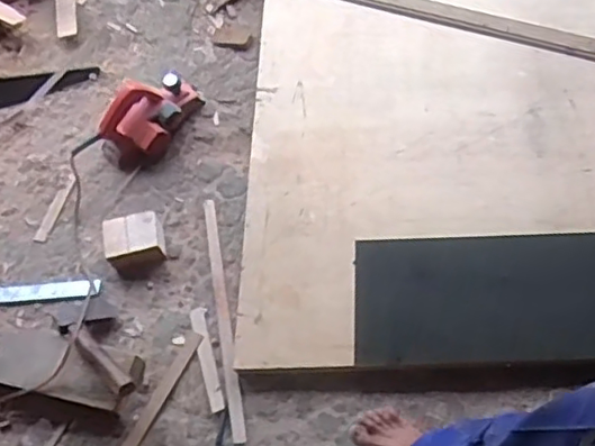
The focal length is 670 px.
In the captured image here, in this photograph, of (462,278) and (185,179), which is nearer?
(462,278)

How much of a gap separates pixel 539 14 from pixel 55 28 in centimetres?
125.5

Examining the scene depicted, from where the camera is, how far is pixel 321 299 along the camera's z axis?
1397 mm

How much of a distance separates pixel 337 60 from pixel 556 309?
787 mm

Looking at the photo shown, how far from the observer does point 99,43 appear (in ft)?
6.040

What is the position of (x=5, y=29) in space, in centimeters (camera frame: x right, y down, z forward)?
(-74.3, -49.9, 185.5)

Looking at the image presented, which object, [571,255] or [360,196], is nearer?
[571,255]

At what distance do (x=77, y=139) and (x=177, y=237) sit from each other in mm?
367

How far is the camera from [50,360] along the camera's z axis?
142.7 cm

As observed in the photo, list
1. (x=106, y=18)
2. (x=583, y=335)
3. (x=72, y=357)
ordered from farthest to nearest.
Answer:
(x=106, y=18) > (x=72, y=357) > (x=583, y=335)

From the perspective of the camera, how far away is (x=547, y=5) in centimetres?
162.2

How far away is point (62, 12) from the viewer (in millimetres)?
1878

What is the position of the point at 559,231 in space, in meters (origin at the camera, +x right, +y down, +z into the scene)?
(0.570, 0.020, 1.393)

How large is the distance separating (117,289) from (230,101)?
53.0 cm

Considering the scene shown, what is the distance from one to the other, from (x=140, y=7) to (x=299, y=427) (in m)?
1.187

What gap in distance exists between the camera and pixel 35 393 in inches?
56.65

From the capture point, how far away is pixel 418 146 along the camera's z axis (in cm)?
151.5

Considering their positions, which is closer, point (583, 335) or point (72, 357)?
point (583, 335)

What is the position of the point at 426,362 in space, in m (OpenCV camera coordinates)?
(0.260, 0.281, 1.321)

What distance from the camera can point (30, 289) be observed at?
156.9cm

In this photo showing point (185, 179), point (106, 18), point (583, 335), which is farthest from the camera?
point (106, 18)

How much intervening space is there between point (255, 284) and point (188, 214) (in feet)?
0.877

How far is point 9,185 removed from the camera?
5.554 ft
